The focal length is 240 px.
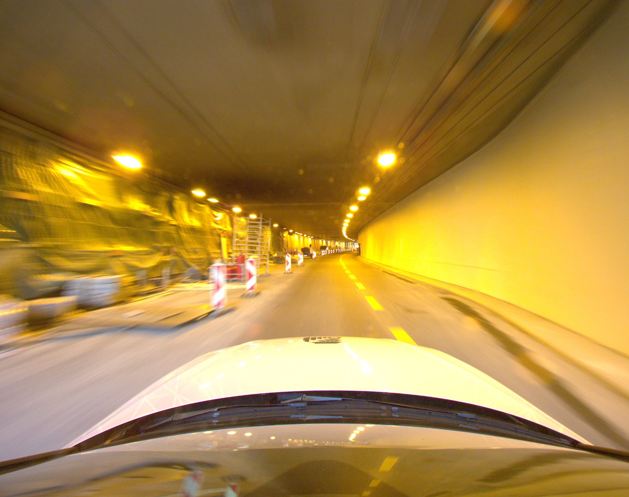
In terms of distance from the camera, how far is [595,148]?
10.9 feet

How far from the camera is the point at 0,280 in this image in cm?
480

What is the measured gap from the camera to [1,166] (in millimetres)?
5012

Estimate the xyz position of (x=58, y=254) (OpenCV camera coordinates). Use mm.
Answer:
(-6721, 197, 6065)

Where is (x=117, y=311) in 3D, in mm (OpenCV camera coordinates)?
(-4511, 1429, 5269)

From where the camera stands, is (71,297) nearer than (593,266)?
No

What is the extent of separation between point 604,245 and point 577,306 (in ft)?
3.60

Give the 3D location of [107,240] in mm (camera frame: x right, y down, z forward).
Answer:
(-6836, -216, 7597)

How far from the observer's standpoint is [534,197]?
4.75 m

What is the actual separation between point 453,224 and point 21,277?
40.1 feet

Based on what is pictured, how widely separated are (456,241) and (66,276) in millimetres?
11777

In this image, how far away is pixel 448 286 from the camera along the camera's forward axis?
8402mm

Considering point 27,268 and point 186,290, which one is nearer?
point 27,268

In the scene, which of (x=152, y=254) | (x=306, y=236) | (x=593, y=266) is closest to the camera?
(x=593, y=266)

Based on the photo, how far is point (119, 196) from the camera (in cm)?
798

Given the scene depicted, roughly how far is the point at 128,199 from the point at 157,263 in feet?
8.43

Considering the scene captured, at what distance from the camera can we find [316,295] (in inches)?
301

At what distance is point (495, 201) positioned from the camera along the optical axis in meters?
6.41

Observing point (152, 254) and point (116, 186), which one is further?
point (152, 254)

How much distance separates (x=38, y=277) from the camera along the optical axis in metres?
5.45

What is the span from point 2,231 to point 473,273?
1218 centimetres

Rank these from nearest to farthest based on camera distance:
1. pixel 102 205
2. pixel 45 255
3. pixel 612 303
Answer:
pixel 612 303, pixel 45 255, pixel 102 205

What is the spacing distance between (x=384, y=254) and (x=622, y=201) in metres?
17.0
